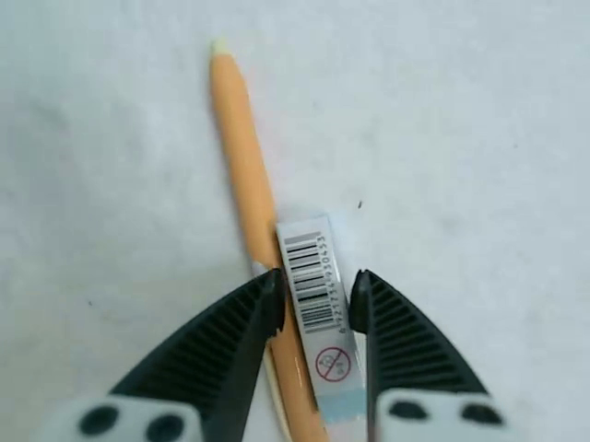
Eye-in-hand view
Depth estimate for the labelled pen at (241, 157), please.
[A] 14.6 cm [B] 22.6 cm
A

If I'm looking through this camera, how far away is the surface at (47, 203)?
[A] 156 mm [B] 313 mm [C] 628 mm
A

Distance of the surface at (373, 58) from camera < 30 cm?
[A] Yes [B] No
A

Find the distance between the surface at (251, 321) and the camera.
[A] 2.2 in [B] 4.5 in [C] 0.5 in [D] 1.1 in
B

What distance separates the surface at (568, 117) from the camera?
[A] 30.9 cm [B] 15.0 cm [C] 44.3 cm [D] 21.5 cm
B

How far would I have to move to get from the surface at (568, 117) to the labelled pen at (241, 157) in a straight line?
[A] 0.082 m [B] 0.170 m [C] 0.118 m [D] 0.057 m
C

